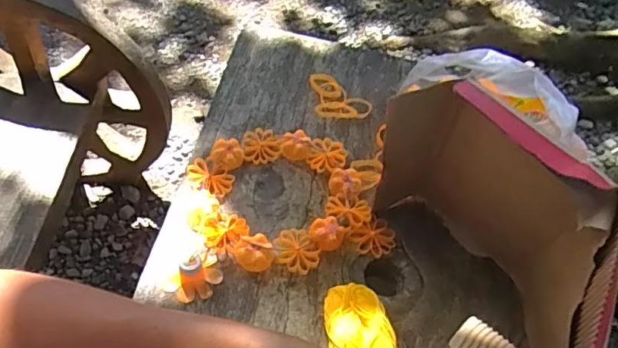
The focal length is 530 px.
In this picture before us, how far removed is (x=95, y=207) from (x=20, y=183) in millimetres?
471

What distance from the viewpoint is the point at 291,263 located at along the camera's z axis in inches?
27.51

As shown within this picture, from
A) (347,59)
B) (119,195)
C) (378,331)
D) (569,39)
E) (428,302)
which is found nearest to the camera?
(378,331)

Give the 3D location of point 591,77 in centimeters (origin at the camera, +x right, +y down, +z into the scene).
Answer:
(109.9, -36.9, 222.2)

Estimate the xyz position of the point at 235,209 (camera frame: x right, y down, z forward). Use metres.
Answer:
(-0.108, 0.053, 0.762)

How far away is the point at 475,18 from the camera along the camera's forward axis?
246.9 cm

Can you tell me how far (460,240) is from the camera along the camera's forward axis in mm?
778

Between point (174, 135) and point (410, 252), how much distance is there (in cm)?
122.4

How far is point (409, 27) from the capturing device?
2345mm

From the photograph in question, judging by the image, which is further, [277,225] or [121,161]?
[121,161]

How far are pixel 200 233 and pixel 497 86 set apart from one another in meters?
0.515

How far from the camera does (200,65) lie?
6.631 feet

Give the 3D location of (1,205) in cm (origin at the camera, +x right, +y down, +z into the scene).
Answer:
(-64.5, 6.7, 106.6)

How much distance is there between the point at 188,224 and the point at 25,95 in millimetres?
792

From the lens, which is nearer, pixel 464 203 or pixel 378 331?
pixel 378 331

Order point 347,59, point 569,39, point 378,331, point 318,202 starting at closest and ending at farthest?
point 378,331 → point 318,202 → point 347,59 → point 569,39

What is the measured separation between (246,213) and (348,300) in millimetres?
203

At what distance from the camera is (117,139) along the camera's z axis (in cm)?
146.8

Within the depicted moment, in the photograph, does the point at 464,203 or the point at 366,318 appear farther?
the point at 464,203

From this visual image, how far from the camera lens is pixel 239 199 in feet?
2.536

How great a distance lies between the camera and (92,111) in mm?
1313

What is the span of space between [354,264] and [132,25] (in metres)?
1.903

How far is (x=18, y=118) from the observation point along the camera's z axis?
50.06 inches
